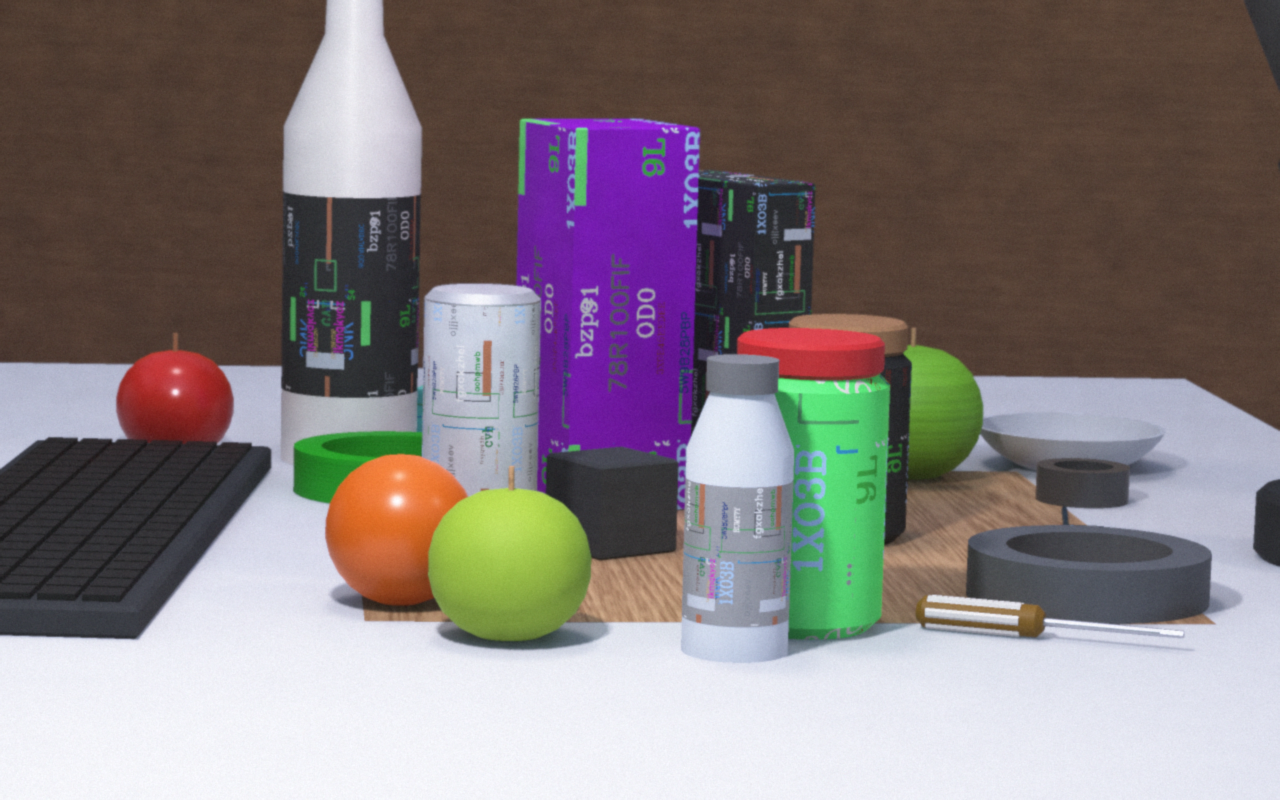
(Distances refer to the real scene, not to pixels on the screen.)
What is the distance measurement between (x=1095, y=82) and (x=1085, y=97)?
23 mm

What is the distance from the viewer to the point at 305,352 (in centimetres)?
181.8

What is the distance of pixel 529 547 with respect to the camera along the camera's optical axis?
4.491ft

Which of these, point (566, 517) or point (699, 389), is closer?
point (566, 517)

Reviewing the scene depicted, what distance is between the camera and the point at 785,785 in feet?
3.859

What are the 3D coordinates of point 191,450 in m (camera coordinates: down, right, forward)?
(0.027, -0.240, 1.769)

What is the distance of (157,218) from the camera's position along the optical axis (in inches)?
181.81

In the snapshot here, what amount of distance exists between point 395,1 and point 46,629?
10.453 ft

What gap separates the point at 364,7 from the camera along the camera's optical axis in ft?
5.934

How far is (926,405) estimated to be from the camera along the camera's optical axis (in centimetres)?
179.7

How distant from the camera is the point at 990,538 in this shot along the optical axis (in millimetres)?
1533

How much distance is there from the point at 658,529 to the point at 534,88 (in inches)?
115.14

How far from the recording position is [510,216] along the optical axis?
4509 mm

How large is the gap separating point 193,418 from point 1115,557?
1.772ft

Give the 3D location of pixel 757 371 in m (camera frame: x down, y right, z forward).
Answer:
(-0.012, 0.048, 1.361)

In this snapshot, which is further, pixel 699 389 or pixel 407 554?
pixel 699 389

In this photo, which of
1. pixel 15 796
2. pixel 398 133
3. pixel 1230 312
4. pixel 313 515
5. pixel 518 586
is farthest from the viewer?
pixel 1230 312
